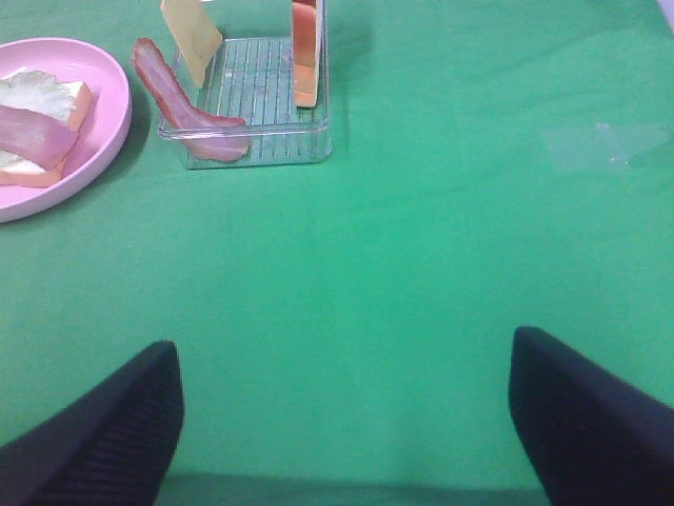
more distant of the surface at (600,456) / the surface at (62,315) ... The surface at (62,315)
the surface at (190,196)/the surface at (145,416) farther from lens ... The surface at (190,196)
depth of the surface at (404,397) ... 325 mm
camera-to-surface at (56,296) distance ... 376 mm
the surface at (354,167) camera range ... 430 mm
